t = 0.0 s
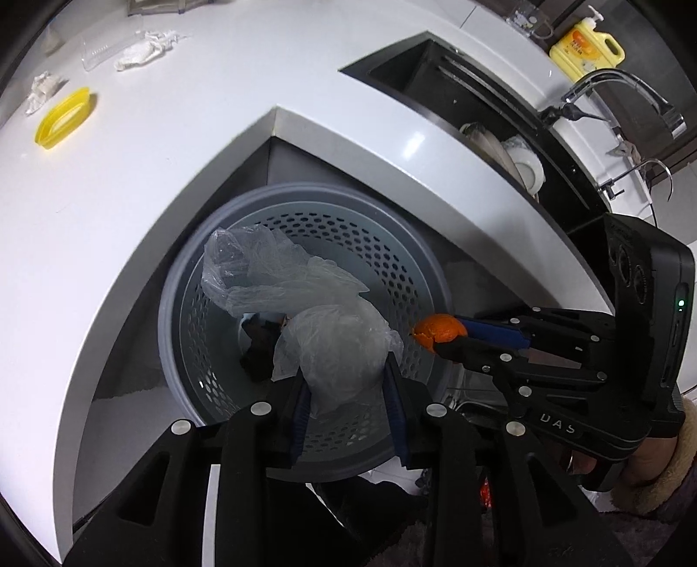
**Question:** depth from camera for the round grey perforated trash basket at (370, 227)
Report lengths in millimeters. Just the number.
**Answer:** 272

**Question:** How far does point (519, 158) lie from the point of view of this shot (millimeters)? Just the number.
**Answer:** 374

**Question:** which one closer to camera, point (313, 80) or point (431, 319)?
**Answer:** point (431, 319)

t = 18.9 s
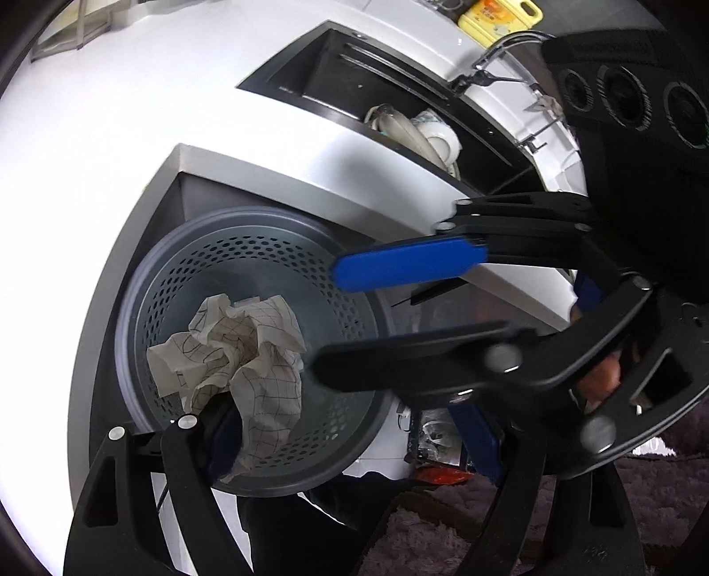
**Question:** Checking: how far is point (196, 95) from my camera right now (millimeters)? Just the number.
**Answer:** 170

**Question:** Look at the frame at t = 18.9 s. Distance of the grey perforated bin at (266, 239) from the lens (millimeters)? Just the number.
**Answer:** 278

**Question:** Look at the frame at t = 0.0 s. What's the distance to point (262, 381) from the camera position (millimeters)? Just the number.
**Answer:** 395

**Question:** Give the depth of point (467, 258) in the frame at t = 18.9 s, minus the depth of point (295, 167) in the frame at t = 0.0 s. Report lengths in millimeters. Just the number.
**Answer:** -159

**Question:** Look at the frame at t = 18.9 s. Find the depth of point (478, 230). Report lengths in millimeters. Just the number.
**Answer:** 100

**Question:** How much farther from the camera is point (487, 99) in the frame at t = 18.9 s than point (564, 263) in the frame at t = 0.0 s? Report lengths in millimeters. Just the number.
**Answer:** 271

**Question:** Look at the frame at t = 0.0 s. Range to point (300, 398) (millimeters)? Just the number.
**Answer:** 89

